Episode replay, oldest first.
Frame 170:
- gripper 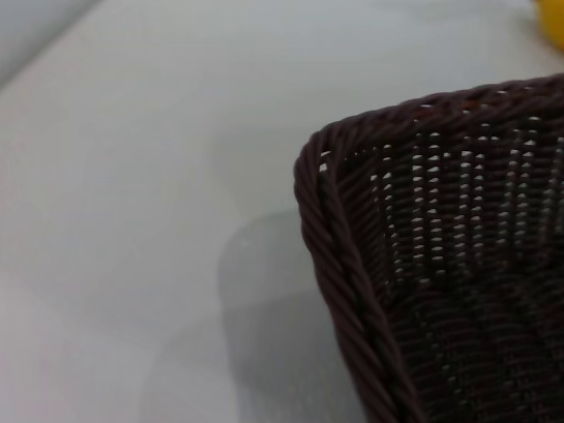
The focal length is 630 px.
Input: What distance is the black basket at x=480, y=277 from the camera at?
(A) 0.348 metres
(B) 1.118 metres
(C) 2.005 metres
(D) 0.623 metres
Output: (A)
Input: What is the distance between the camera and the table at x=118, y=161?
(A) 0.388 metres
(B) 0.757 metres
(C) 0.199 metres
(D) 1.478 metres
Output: (A)
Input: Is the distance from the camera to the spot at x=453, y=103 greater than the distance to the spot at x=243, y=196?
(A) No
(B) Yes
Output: (A)
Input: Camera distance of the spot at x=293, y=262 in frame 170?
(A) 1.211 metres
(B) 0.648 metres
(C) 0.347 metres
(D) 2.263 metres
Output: (C)
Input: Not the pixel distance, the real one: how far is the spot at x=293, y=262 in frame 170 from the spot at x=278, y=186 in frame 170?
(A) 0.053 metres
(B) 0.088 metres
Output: (A)
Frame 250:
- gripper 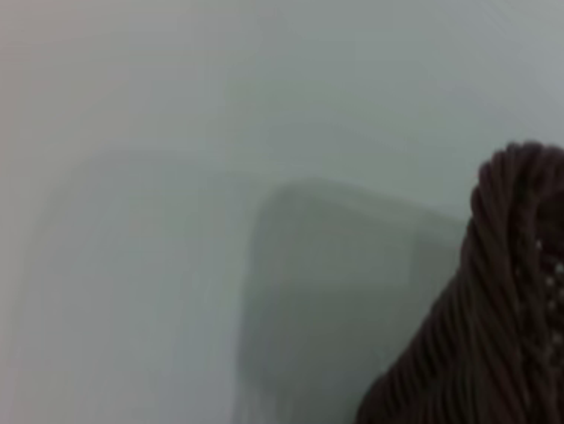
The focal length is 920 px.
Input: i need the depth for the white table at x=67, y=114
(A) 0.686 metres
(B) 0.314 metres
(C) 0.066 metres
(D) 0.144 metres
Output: (B)
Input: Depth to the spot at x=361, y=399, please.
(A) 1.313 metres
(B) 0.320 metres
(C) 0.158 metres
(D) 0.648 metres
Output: (B)
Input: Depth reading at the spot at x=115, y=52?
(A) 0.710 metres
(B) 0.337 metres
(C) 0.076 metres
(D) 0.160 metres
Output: (B)
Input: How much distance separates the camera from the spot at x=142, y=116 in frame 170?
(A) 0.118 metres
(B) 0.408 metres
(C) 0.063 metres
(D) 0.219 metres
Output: (B)
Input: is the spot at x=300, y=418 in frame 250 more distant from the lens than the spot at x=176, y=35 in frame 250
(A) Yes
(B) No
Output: (B)
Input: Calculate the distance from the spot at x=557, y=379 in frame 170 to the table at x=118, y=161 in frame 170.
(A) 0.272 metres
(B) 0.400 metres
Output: (A)
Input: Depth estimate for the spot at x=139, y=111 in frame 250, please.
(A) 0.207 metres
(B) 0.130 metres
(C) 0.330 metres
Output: (C)
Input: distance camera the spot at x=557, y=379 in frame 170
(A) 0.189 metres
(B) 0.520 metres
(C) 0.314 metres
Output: (C)
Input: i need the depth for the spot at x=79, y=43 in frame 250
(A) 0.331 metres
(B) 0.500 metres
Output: (A)
